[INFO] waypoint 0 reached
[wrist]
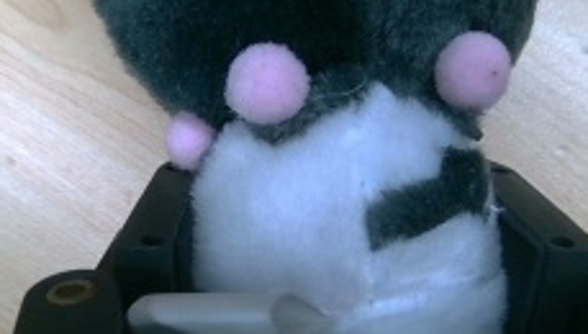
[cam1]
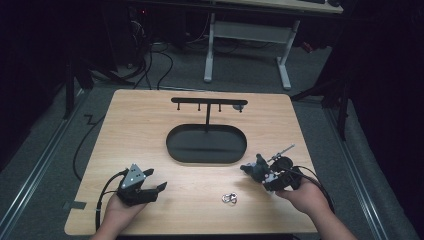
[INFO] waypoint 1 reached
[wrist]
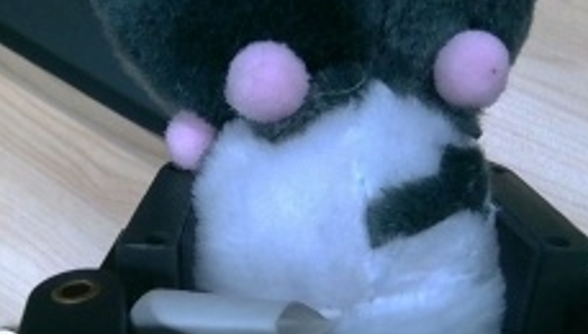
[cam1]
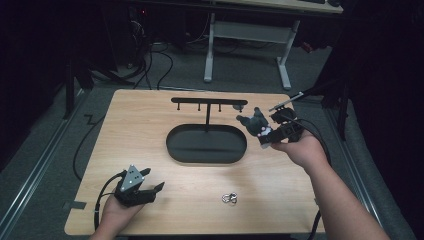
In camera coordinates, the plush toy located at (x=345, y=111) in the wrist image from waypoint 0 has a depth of 7.7 cm.
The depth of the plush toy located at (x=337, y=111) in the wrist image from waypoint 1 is 7.8 cm.
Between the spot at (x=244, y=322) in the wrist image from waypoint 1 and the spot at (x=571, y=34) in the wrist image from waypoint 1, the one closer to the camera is the spot at (x=244, y=322) in the wrist image from waypoint 1.
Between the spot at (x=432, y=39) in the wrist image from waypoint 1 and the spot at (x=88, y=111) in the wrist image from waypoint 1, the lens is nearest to the spot at (x=432, y=39) in the wrist image from waypoint 1.
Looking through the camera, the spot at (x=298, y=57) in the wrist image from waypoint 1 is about 7.8 cm away.
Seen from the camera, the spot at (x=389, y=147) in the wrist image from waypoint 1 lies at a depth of 7.8 cm.
